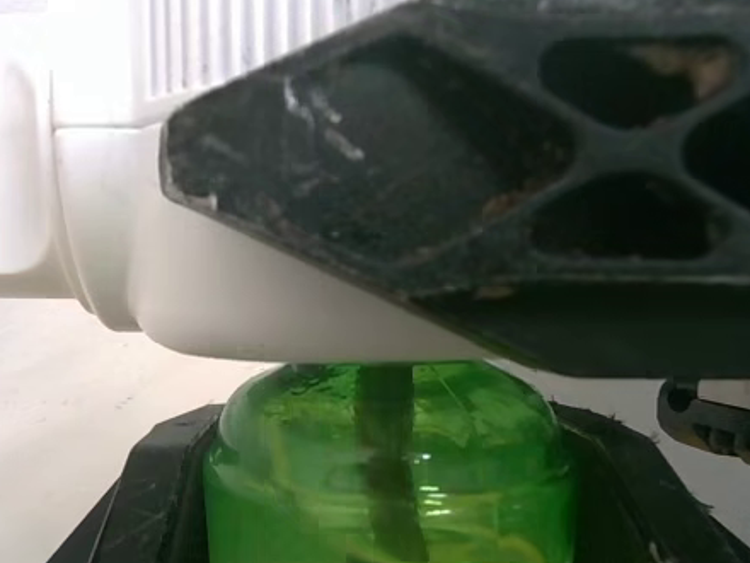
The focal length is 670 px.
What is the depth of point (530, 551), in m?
0.067
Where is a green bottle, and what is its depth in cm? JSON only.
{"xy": [389, 502], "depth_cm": 6.5}
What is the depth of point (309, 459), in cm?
6.7
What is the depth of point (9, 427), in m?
0.239
